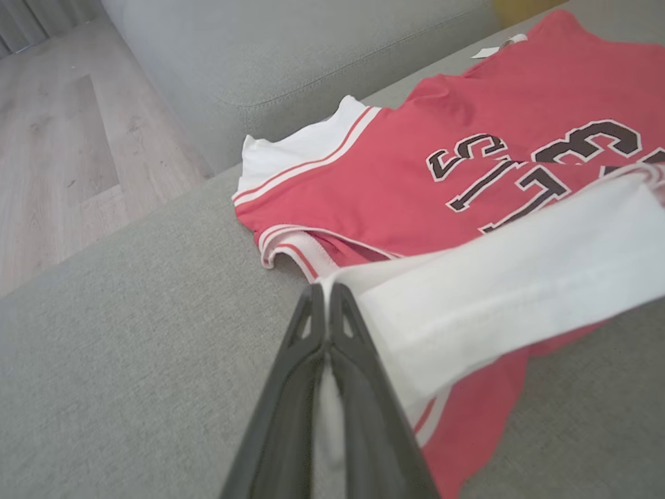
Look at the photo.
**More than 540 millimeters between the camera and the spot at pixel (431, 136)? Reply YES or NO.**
NO

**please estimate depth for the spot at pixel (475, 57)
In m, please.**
about 0.388 meters

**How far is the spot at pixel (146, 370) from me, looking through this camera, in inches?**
about 7.8 inches

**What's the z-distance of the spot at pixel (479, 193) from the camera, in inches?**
about 8.8 inches

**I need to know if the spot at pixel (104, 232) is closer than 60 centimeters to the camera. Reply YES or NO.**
NO

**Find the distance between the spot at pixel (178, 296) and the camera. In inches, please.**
about 9.1 inches

